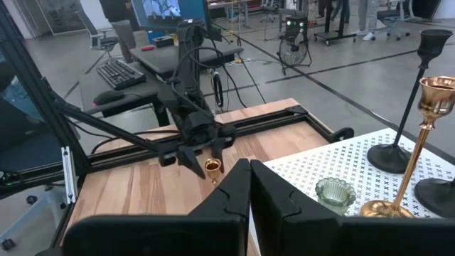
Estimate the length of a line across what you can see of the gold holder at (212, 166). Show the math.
Real size: about 4.7 cm
Edges: (212, 158), (212, 183)
Apparent size = 183 - 158 = 25 px
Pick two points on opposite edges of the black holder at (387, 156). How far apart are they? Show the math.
Real size: about 20.6 cm
Edges: (383, 170), (434, 29)
Apparent size = sqrt((434 - 383)^2 + (170 - 29)^2) = 150 px
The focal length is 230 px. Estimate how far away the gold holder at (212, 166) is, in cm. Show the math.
Depth = focal length * real size / apparent size = 230 * 4.7 / 25 = 43.2 cm
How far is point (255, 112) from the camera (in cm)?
88.9
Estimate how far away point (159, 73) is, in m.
1.04
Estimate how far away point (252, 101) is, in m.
2.88
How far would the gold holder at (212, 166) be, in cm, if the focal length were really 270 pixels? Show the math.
Depth = focal length * real size / apparent size = 270 * 4.7 / 25 = 50.8 cm
